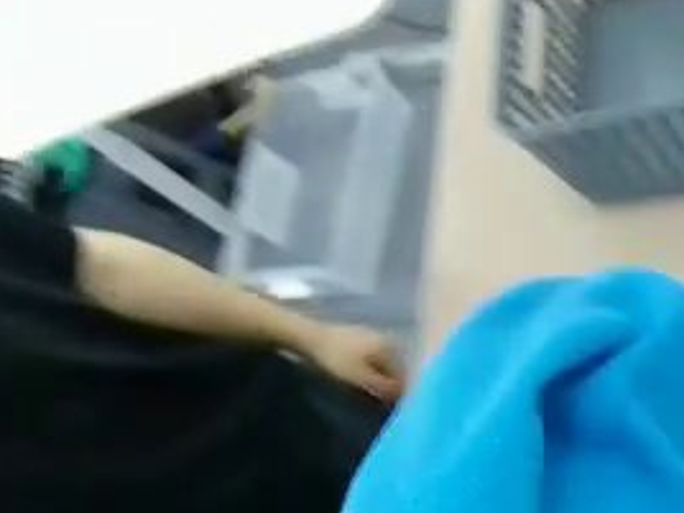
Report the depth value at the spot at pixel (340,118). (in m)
roughly 2.19m
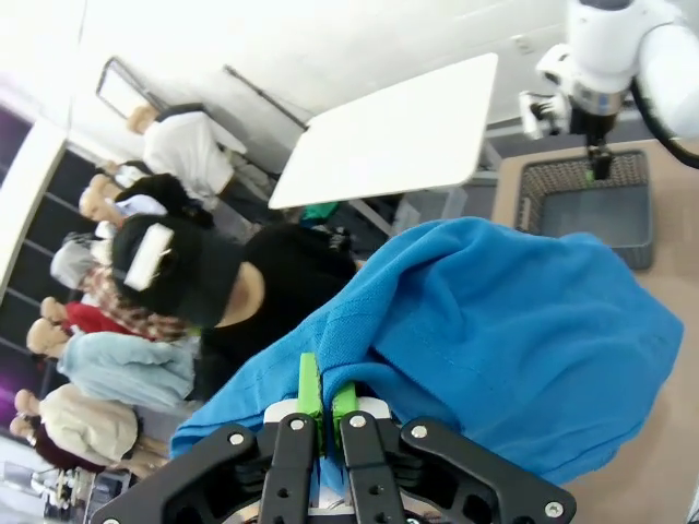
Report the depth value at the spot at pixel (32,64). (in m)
roughly 2.74m
